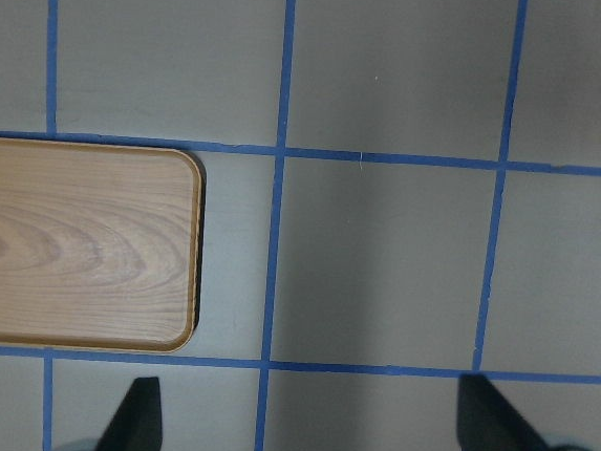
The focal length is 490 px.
- Measured only along the gripper's pointing direction, how far away from the fingertips is the tray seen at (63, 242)?
- 36.3 cm
- How far does the tray sit to either side of the jaws?
- 23.3 cm to the left
